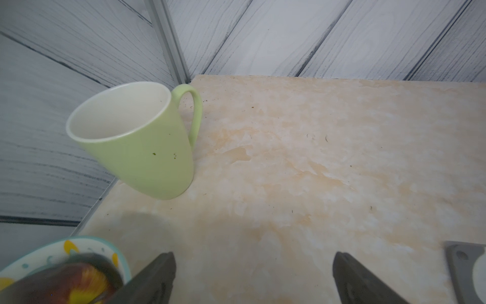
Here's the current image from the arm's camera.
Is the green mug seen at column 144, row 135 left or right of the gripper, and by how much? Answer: Around 74mm to the left.
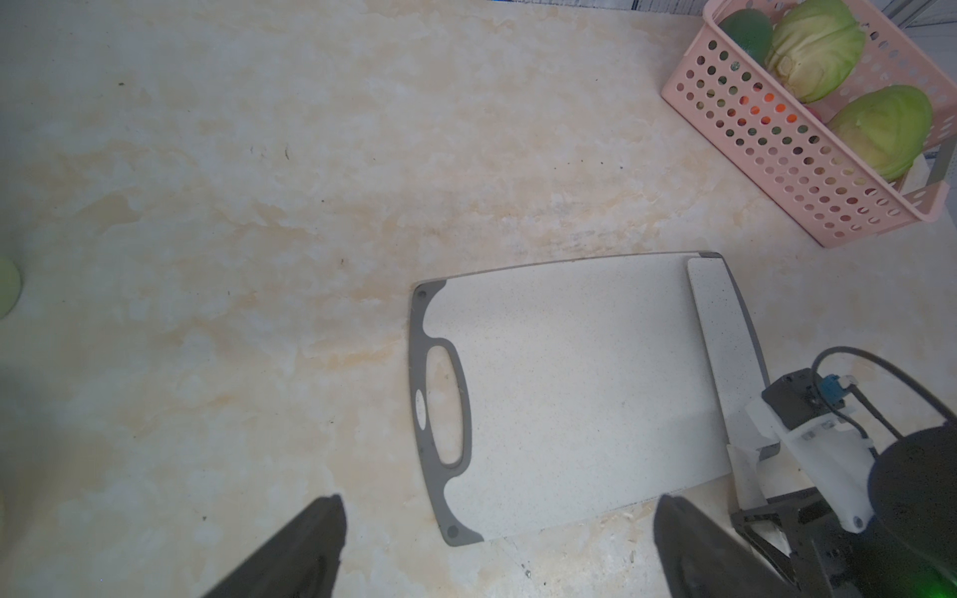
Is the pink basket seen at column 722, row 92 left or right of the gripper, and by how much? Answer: Around 246mm to the right.
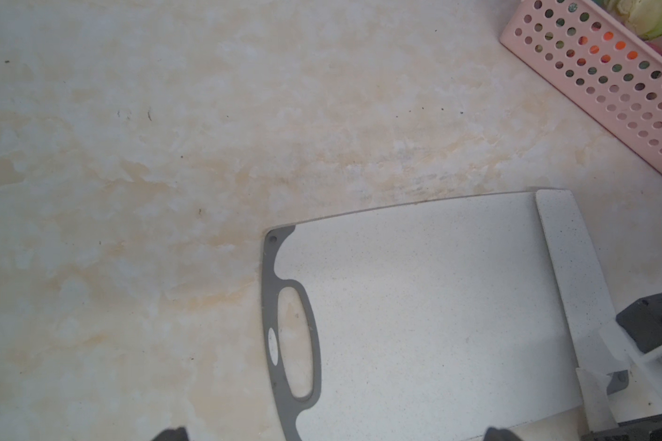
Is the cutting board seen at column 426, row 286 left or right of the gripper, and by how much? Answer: Around 98mm to the right.
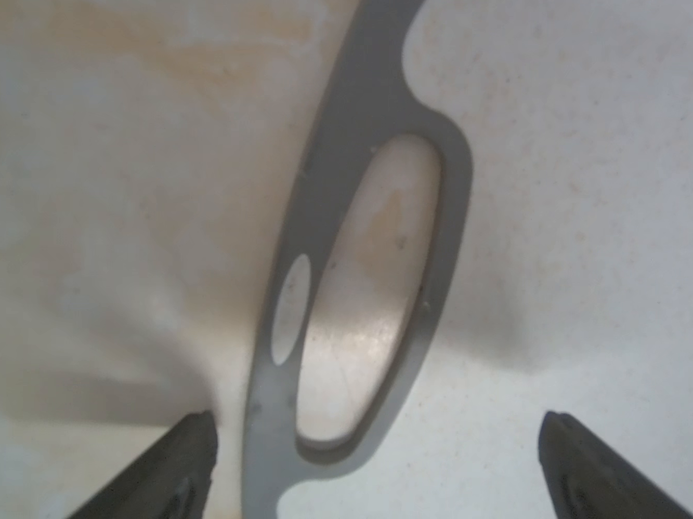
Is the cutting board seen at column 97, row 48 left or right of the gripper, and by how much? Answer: Around 48mm to the left.
